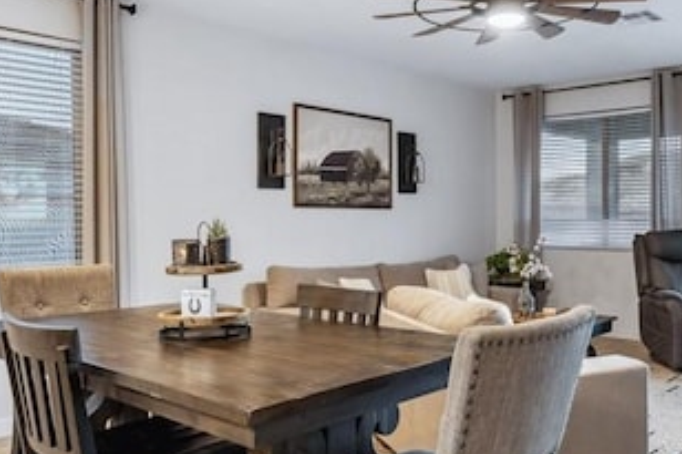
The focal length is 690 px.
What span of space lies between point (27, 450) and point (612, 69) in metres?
5.54

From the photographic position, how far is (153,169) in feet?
15.3

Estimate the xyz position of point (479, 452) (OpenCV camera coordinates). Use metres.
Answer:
(0.28, 0.44, 1.34)

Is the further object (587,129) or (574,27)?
(587,129)

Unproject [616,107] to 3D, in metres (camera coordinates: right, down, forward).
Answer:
(2.66, -1.16, 6.29)

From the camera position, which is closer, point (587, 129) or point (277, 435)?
point (277, 435)

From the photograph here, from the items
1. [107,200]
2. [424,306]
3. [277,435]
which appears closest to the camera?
[277,435]

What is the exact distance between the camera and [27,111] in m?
4.24

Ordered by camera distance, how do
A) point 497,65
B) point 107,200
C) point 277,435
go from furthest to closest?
point 497,65, point 107,200, point 277,435

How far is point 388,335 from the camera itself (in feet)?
7.30

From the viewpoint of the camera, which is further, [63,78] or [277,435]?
[63,78]

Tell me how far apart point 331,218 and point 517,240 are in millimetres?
2271

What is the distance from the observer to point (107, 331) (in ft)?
8.14

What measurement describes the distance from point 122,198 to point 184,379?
294 centimetres

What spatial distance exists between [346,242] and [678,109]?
3.16 meters

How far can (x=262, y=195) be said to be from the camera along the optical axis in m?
5.24

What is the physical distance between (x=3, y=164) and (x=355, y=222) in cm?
264

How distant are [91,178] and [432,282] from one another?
273 cm

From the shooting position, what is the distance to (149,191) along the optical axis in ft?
15.2

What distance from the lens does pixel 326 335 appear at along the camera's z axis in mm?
2285

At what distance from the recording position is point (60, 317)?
9.37 ft

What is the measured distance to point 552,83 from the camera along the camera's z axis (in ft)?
21.8

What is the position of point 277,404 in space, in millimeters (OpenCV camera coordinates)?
(-116, 351, 1416)
